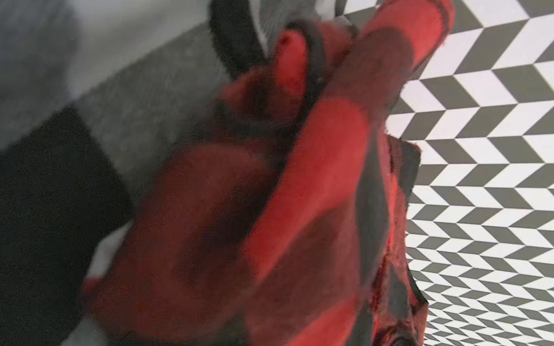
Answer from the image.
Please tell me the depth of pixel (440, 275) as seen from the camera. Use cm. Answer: 38.2 cm
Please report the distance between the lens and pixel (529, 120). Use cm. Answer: 22.8 cm
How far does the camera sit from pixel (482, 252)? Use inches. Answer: 13.2 in
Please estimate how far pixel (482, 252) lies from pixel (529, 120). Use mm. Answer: 154 mm
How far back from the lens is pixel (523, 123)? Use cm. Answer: 23.0 cm
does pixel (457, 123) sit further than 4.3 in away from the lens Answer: yes
